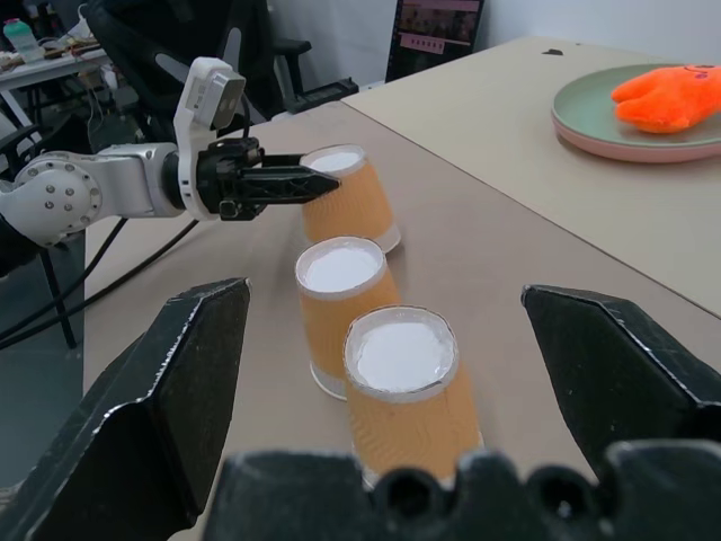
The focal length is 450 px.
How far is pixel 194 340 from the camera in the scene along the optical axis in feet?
0.22

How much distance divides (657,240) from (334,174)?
0.26 metres

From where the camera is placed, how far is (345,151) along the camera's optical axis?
13.87 inches

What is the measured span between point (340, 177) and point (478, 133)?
0.28m

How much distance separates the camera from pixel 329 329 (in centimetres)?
24.6

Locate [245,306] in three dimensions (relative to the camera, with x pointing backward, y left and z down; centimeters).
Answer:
(-9.9, 2.4, 0.8)

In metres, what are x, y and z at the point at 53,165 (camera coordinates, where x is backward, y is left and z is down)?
(-0.323, 0.221, -0.077)

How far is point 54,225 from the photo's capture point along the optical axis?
1.091 feet

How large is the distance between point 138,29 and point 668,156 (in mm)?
1201

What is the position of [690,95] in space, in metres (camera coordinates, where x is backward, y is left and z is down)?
(-0.410, -0.312, -0.162)

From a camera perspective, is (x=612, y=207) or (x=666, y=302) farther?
(x=612, y=207)

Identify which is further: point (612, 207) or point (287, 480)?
point (612, 207)

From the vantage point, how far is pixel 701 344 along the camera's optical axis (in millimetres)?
267

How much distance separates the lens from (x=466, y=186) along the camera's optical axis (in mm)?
452

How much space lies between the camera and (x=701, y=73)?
0.42 meters

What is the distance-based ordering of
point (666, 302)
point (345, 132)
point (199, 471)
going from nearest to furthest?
point (199, 471) → point (666, 302) → point (345, 132)

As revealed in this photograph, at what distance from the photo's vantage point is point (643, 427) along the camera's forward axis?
2.55 inches

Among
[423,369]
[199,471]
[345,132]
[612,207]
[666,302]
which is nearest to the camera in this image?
[199,471]

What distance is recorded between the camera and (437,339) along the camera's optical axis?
0.19 meters

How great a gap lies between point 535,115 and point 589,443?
0.56 metres

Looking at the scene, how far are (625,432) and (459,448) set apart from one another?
0.14m

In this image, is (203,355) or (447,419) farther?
(447,419)

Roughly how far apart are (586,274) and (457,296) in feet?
0.32
